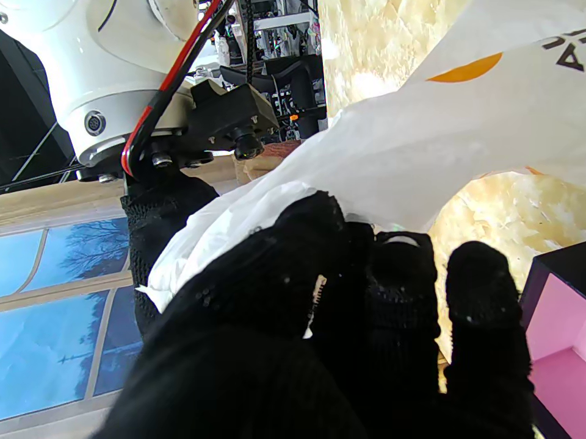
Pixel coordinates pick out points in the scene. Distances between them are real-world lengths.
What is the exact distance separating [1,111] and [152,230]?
4.644 metres

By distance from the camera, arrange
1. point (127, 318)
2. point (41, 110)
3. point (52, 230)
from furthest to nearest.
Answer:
point (41, 110), point (52, 230), point (127, 318)

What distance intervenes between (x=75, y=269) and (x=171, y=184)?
71.2 centimetres

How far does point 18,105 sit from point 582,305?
16.237 feet

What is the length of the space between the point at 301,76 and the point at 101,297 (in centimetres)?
178.9

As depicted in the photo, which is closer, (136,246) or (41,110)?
(136,246)

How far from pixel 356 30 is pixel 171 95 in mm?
468

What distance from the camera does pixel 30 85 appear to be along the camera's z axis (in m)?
3.850

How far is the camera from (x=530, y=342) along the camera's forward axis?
9.41 inches

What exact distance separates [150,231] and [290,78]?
209.5 centimetres

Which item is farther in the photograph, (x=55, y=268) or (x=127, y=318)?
(x=55, y=268)

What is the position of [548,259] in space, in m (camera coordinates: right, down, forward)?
(0.152, 0.024, 0.188)

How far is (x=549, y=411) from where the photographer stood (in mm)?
228

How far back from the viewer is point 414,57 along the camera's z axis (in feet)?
1.310

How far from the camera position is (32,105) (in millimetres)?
3940

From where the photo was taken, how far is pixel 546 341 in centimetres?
24.4

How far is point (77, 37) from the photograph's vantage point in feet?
0.576

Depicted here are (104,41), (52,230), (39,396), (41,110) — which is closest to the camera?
(104,41)

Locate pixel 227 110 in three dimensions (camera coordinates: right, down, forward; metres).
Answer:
(-0.035, -0.059, 0.184)

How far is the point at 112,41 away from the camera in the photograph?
181 mm

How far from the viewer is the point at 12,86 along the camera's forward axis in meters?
3.710

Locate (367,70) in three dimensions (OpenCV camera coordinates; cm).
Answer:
(12.3, -24.3, 54.2)
